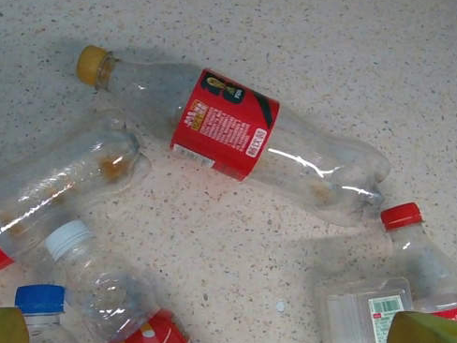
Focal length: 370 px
1. If the photo were cut along a vertical line running between the blue cap @ (37,299) and the red-capped bottle @ (443,290), which piece would hold the red-capped bottle @ (443,290), the right or left one?
right
2. After turning the picture upside down, would the white cap @ (75,231) end up nearer the bottom edge than the blue cap @ (37,299)?
yes
3. If the image is cropped to the columns between its right edge and the white cap @ (75,231)'s center, is the colourful-labelled bottle @ (214,121)'s center inside the crop?
yes
4. Sweeping the red-capped bottle @ (443,290) farther from the blue cap @ (37,299): fingers go on which side of the red-capped bottle @ (443,290), left or right, in the camera view?
left
5. To centre the white cap @ (75,231) by trimming the frame, which side should I trim, right or left?
right
6. Claim one says the colourful-labelled bottle @ (214,121) is the smaller object; claim two says the blue cap @ (37,299) is the smaller object. Which is wrong, claim one or claim two?
claim one
